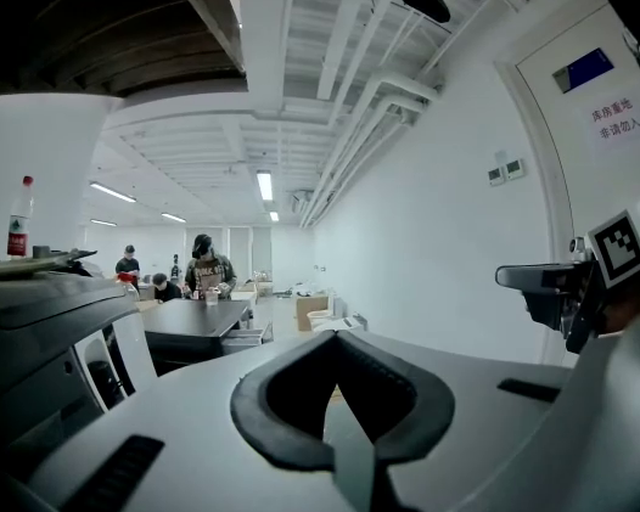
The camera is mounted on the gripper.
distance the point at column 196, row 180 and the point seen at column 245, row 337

Looks like 3.65 meters.

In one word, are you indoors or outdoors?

Indoors

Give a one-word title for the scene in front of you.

Workspace

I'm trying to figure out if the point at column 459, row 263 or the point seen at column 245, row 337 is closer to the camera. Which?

The point seen at column 245, row 337.

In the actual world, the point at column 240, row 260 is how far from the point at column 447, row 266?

Somewhere around 4.81 meters.

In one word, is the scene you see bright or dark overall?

Bright

